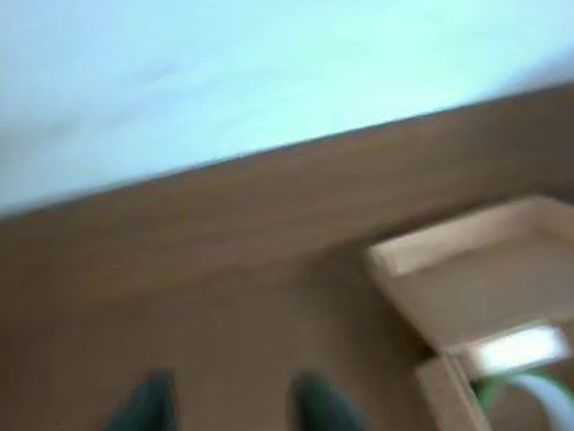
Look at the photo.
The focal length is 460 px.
| the container at pixel <493, 280> z-depth (cm) | 45.2 |
| farther from viewpoint pixel <347, 138> vs the green-edged roll at pixel <534, 414> | pixel <347, 138> |
| distance camera to pixel <375, 193> (cm) | 56.7 |
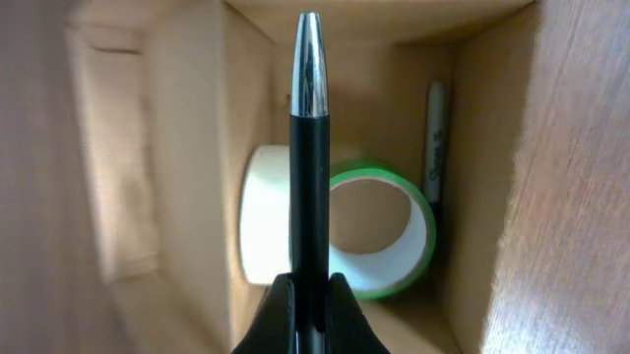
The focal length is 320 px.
| the dark marker at pixel <434, 138> z-depth (cm) | 23.1 |
| farther from viewpoint pixel <121, 281> vs pixel <365, 93> | pixel <121, 281> |
| distance camera to the green-edged tape roll at pixel <379, 231> (cm) | 25.6 |
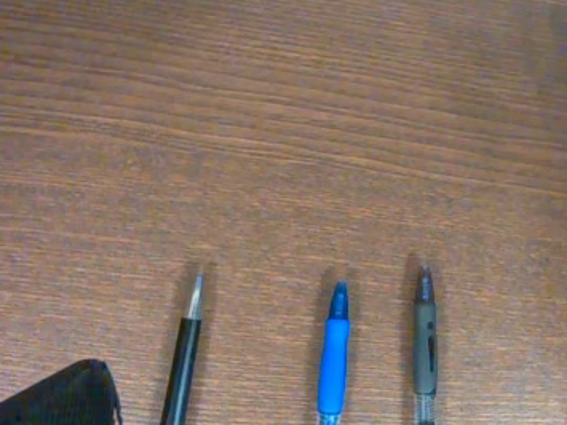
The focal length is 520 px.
| pixel <13, 18> z-depth (cm) | 26.7 |
| distance camera to pixel <194, 288> (cm) | 24.6 |
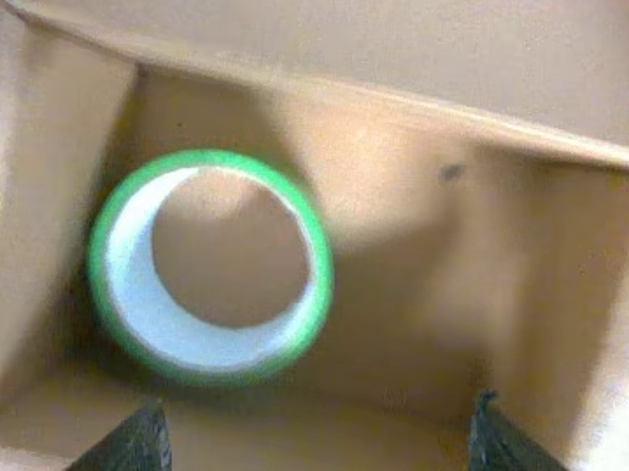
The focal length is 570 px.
| the walls at pixel <46, 226> z-depth (cm) | 19.6 |
| distance camera to pixel <314, 347> (cm) | 26.6 |
